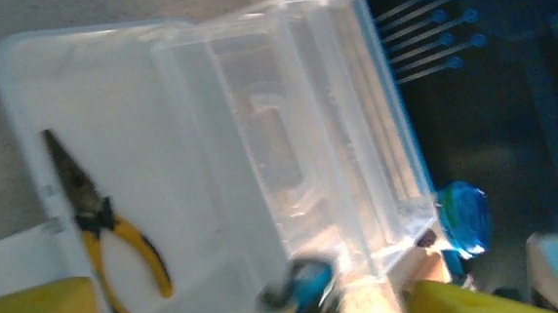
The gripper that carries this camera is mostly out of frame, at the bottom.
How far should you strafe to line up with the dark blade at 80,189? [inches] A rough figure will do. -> Left 5 inches
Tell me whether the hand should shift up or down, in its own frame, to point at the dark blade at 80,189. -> Down
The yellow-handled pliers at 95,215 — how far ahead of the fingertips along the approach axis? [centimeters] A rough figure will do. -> 17 centimeters
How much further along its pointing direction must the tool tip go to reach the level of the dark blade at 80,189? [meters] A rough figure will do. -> 0.17 meters
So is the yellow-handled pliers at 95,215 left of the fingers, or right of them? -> Left
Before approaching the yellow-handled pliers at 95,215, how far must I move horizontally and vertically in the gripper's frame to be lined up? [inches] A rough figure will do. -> Left 5 inches, down 4 inches
